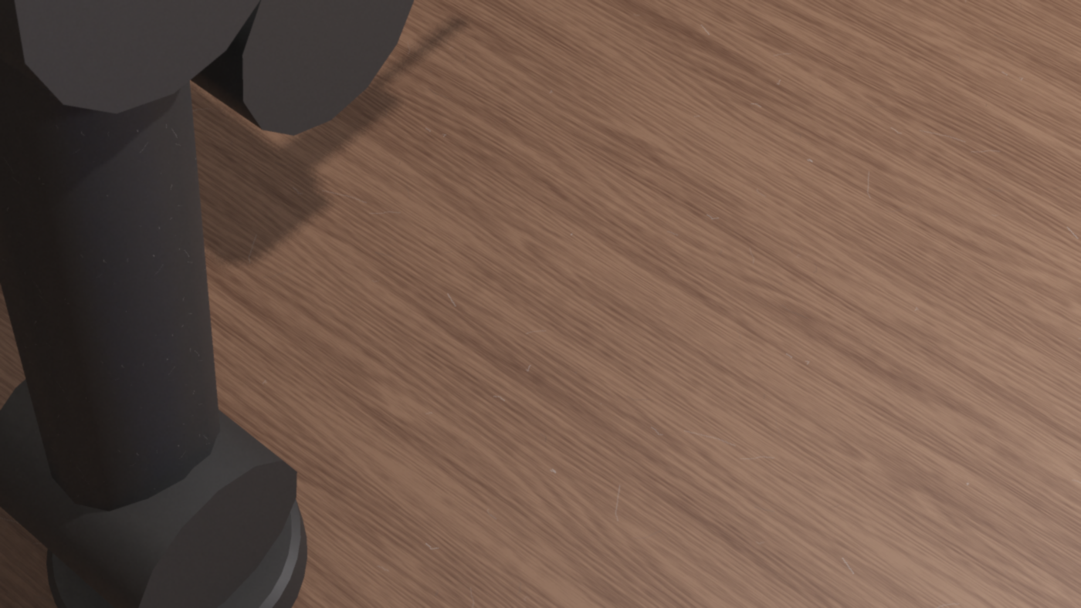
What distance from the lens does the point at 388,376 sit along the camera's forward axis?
785 millimetres

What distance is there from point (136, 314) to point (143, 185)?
6.3 cm

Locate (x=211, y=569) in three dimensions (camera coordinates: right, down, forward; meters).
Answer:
(-0.150, 0.121, 0.623)

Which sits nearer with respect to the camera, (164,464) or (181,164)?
(181,164)

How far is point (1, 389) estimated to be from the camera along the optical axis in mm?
777

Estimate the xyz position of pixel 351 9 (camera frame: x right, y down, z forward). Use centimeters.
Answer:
(-7.2, -11.2, 52.1)

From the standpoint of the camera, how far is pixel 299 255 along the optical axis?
82.7 centimetres

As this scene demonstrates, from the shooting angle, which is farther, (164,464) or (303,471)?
(303,471)

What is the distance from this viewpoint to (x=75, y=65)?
0.368m

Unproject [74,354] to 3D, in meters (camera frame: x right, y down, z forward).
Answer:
(-0.170, 0.018, 0.501)

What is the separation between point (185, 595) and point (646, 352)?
303 millimetres

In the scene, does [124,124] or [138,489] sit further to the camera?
[138,489]

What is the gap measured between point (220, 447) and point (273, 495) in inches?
1.73

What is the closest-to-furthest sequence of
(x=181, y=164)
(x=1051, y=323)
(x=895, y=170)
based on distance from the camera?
(x=181, y=164)
(x=1051, y=323)
(x=895, y=170)

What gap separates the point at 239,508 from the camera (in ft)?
2.004

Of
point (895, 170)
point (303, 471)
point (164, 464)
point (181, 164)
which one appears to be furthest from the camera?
point (895, 170)

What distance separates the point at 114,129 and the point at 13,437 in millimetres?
234

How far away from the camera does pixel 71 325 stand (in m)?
0.488

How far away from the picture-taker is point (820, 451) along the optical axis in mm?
764

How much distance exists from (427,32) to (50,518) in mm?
447

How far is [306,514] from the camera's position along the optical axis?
74.0 cm

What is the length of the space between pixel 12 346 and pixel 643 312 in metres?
0.366

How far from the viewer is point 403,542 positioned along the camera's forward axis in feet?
2.403
